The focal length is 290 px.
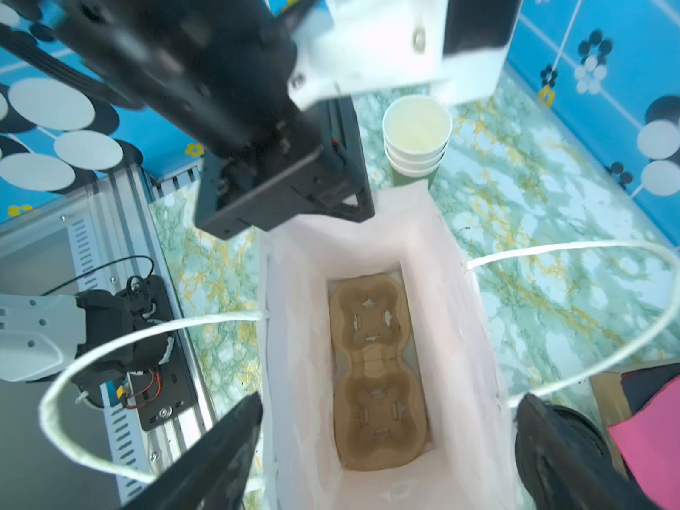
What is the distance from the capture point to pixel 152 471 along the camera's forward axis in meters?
0.424

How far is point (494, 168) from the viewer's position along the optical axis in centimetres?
45.9

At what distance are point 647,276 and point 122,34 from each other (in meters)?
0.603

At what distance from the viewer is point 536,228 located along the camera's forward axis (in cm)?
41.7

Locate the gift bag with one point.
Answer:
(454, 317)

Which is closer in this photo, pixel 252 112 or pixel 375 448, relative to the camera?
pixel 252 112

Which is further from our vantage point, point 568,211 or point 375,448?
point 568,211

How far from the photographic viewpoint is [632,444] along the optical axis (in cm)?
27.5

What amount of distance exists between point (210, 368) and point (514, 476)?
42.0 cm

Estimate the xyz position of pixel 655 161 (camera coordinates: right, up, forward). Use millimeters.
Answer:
(492, 137, 366)

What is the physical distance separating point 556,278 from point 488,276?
0.335ft

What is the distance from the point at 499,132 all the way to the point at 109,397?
0.726 metres

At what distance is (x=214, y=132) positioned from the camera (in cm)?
11.6

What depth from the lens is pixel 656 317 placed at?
0.347 meters

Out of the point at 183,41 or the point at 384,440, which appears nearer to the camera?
the point at 183,41

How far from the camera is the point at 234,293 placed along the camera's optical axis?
1.567ft

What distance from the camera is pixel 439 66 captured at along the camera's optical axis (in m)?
0.102

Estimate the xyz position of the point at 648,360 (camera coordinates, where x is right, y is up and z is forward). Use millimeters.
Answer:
(431, -141, 336)
